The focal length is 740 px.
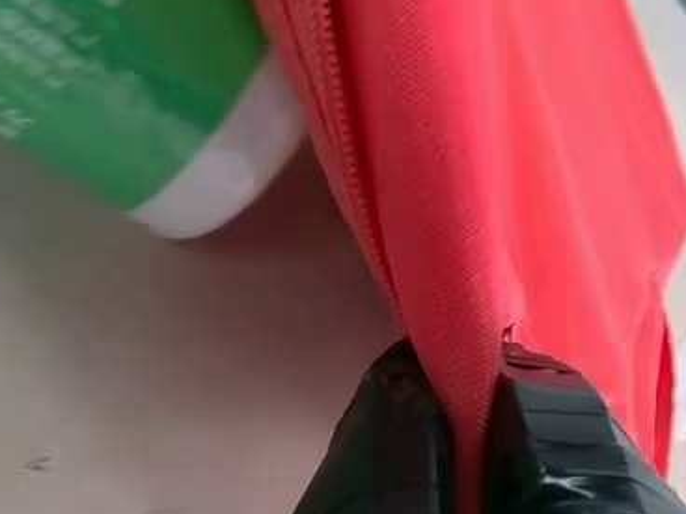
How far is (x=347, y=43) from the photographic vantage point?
0.231ft

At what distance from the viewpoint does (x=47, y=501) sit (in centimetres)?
10.5

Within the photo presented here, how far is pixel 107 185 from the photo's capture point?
104 mm

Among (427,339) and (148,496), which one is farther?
(148,496)

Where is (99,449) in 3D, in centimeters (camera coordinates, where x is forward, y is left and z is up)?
(11.2, 3.7, -3.0)

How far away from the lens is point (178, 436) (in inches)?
4.75

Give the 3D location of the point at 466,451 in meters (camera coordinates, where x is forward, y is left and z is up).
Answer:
(0.072, -0.012, -0.020)

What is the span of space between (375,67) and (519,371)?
0.033 metres

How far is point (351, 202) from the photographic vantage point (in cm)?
7.5

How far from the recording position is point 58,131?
0.096 metres

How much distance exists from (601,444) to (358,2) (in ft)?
0.151

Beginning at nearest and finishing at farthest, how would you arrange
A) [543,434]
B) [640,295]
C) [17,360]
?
[543,434], [17,360], [640,295]

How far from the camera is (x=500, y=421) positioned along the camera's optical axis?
0.069 meters

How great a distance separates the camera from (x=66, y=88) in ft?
0.303

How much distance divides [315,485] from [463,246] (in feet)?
0.086

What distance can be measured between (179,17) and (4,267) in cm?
4.9

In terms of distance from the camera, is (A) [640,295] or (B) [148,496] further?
(A) [640,295]

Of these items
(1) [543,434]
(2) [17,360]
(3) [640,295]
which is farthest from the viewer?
(3) [640,295]

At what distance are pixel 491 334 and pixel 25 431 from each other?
72 millimetres

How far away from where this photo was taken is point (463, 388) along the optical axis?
2.82 inches

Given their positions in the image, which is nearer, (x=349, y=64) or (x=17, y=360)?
(x=349, y=64)

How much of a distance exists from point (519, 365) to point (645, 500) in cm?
1.9

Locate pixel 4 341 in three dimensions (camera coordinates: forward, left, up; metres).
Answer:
(0.108, 0.049, -0.013)
